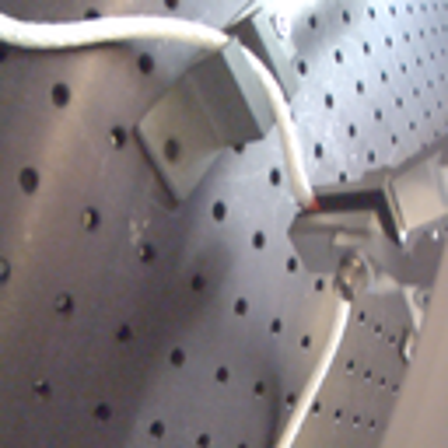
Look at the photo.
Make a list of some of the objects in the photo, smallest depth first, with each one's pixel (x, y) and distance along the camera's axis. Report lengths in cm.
white rope: [19, 33]; 9.8 cm
gray metal bracket: [222, 103]; 13.4 cm

